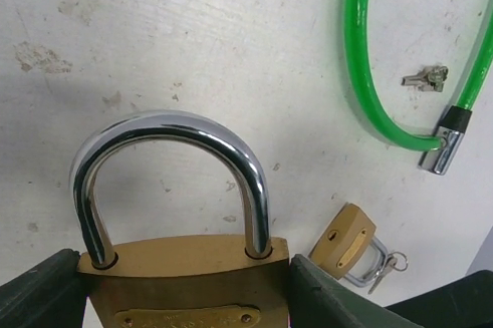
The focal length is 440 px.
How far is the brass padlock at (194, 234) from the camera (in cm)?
13.8
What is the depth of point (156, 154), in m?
0.22
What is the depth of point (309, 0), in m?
0.23
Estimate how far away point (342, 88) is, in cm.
28.2
